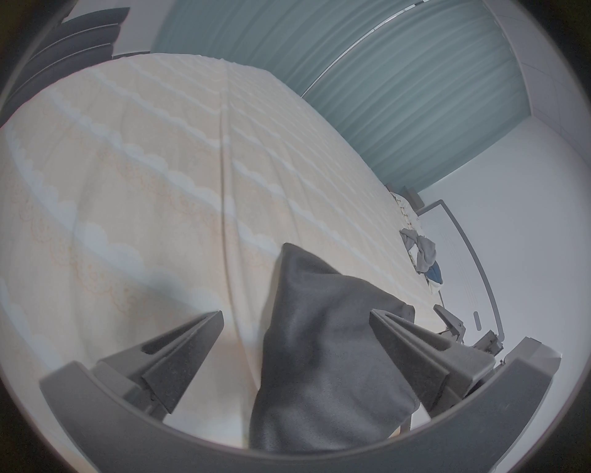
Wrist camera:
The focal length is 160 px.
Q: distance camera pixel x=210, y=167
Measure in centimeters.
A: 13.7
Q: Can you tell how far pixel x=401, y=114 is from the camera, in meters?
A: 1.046
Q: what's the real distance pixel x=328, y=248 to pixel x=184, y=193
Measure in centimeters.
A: 17.3
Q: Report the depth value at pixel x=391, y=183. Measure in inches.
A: 64.9
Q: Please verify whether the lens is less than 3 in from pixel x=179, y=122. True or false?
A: False.
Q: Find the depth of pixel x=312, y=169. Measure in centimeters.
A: 30.0
